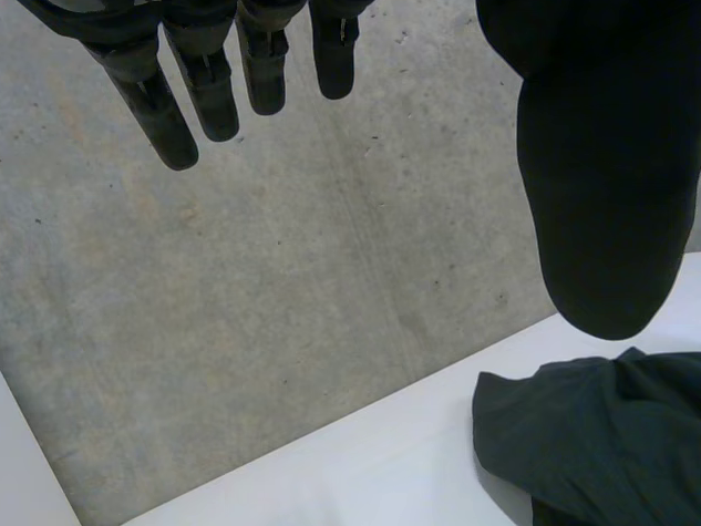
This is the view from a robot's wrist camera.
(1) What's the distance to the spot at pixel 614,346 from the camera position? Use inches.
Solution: 26.2 inches
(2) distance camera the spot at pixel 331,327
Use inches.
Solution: 28.7 inches
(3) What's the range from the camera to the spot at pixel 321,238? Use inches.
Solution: 28.2 inches
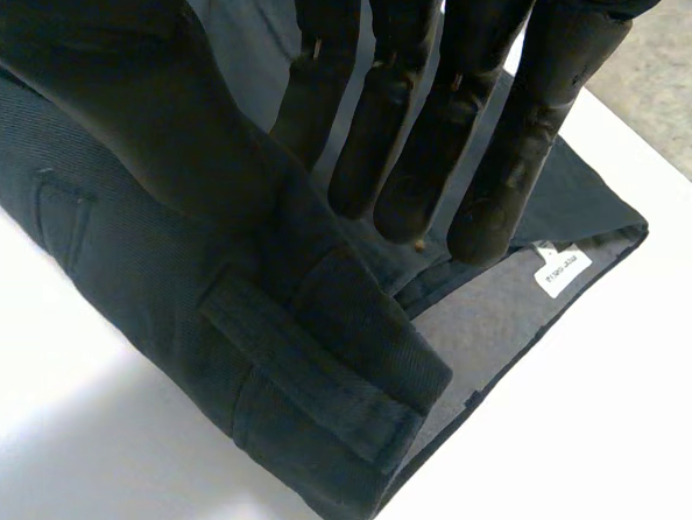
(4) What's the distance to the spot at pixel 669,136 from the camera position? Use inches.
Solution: 23.9 inches
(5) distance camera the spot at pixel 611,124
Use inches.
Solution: 23.7 inches
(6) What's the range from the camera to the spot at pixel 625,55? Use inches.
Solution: 24.2 inches
